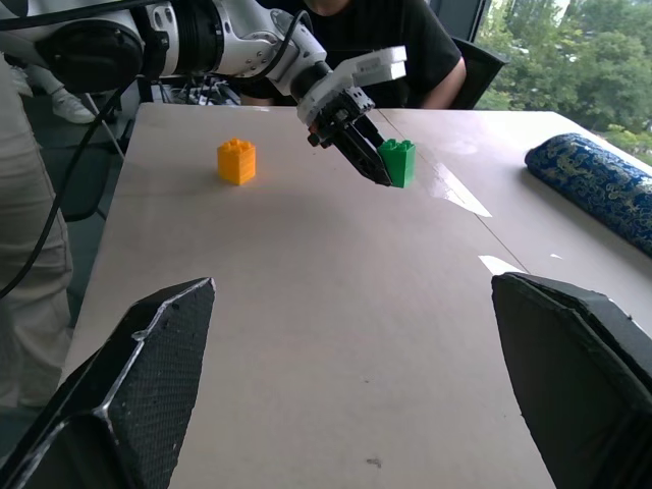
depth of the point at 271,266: 355 mm.
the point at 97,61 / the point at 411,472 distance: 334 mm.
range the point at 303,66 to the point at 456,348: 289 mm.
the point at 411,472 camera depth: 228 mm.
